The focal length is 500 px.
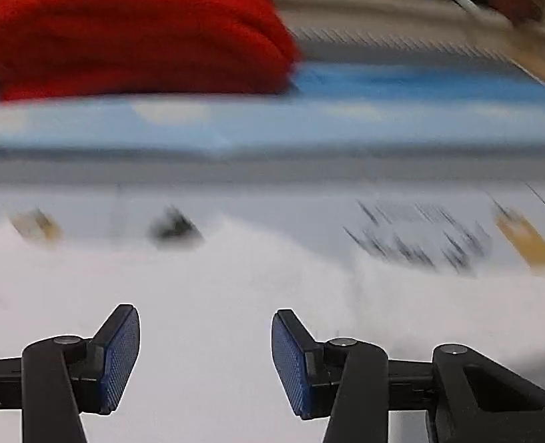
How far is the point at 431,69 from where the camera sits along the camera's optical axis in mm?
1158

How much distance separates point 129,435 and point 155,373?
6.4cm

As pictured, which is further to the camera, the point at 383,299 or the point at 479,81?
the point at 479,81

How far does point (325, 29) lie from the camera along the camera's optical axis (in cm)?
134.2

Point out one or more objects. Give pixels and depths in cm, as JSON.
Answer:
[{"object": "red knit blanket", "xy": [138, 27], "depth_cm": 77.6}, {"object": "folded light-blue cloth", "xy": [143, 137], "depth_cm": 71.8}, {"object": "shirt", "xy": [211, 287], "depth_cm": 48.3}]

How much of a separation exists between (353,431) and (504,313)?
47.6cm

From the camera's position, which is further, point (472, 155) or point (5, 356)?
point (472, 155)

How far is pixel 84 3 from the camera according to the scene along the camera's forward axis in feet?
2.404

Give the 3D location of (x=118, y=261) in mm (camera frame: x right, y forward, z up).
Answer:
(-159, 500, -42)

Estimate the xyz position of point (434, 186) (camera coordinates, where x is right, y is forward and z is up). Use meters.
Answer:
(0.234, 0.690, 0.048)

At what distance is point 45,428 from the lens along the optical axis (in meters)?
0.062

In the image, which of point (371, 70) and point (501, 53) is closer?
point (371, 70)

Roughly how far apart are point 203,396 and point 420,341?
0.204 m

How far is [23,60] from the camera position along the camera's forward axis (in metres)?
0.785

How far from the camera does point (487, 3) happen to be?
55.85 inches

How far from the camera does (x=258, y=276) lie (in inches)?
19.80

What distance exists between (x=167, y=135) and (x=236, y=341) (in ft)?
1.325

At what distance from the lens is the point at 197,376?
38.8cm
